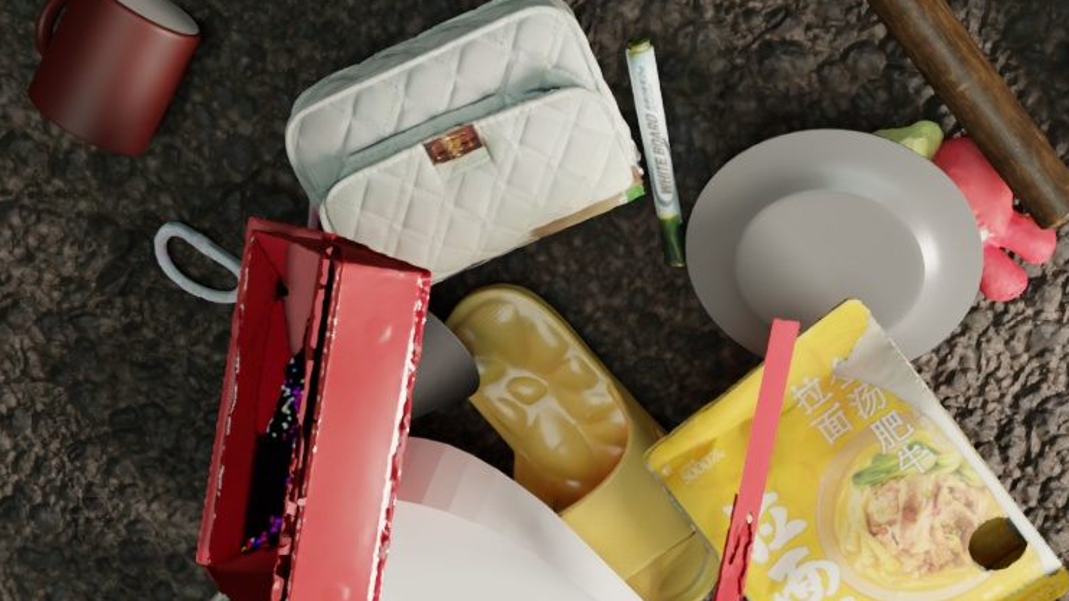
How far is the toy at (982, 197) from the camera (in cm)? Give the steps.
Endpoints: (914, 122), (1026, 288)
Physical size ≈ 12.2 cm
Size in pixels = sqrt((1026 - 914)^2 + (288 - 122)^2) = 200 px
Focal length ≈ 1320 px
Depth = focal length * physical size / size in pixels = 1320 * 12.2 / 200 = 80.5 cm
